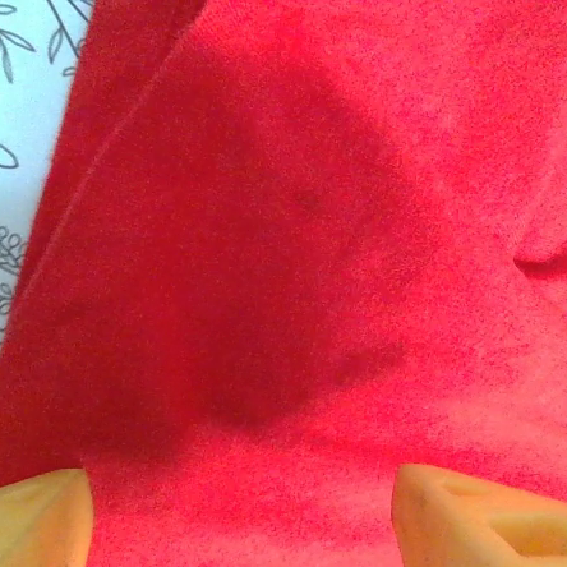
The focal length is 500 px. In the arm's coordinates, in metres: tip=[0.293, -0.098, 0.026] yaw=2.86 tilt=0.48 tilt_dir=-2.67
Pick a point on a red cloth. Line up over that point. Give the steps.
Red cloth: at (332, 252)
Spot straight below the gripper: (222, 464)
Error right in the image ~ 0.024 m
Error up in the image ~ 0.044 m
Image right, in the arm's axes = (cos(yaw), sin(yaw)) = (cos(2.86), sin(2.86)) = (-0.961, 0.278)
Image up, in the arm's axes = (-sin(yaw), cos(yaw)) = (-0.278, -0.961)
Move = error right * image right + error up * image up = 0.024 * (-0.961, 0.278) + 0.044 * (-0.278, -0.961) = (-0.035, -0.036) m
Target = tip + move = (0.293, -0.098) + (-0.035, -0.036) = (0.258, -0.134) m
Length of the move = sqrt((-0.035)**2 + (-0.036)**2) = 0.050 m
Lined up already (within 0.02 m)? 0.050 >= 0.02, so no
